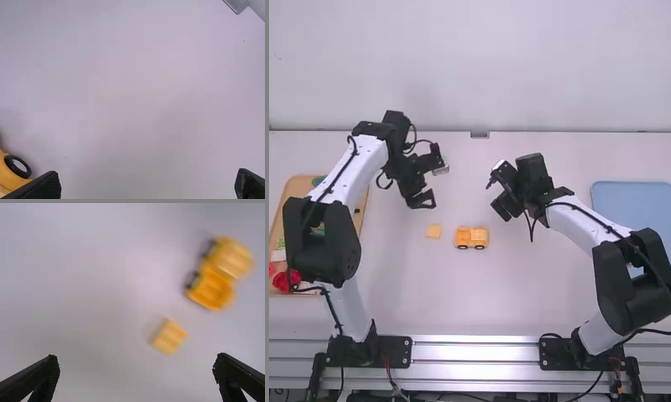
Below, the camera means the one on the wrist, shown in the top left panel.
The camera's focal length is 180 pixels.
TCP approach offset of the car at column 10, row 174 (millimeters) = 43
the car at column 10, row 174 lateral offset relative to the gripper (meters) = left by 0.114
